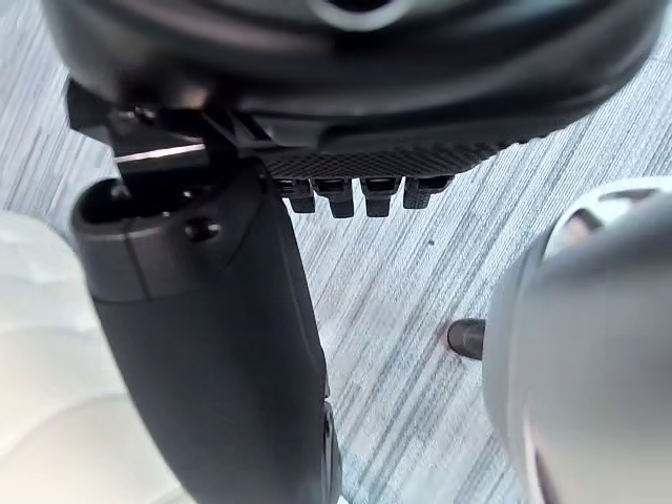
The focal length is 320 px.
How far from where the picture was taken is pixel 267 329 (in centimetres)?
6.0

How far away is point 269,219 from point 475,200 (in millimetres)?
594

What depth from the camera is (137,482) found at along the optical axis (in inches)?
12.53

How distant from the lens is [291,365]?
68mm

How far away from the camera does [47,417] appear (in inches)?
13.94

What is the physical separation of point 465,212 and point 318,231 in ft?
0.931

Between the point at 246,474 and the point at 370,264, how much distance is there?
21.99 inches

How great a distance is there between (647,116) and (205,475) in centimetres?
77.9

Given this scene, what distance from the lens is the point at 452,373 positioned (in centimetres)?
58.1

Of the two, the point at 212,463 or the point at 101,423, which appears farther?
the point at 101,423

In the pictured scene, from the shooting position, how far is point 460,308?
586 mm

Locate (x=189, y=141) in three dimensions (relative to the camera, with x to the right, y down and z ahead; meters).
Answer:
(-0.024, -0.017, 0.048)

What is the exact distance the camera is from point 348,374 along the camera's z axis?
0.614 metres

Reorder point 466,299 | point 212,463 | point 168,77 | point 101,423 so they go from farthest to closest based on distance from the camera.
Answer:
point 466,299, point 101,423, point 212,463, point 168,77

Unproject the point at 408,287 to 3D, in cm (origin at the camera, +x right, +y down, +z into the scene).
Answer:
(12.1, 6.0, 60.5)

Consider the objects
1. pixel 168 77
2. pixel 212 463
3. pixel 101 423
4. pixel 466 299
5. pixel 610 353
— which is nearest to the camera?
pixel 168 77

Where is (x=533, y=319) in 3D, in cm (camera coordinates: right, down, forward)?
(8.6, 2.9, 14.6)

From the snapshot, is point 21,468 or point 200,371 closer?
point 200,371

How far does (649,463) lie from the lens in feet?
0.311

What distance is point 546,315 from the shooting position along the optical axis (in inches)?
5.50

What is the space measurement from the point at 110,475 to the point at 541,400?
41.0 centimetres

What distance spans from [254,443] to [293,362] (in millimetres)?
17

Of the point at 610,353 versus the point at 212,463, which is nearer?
the point at 212,463
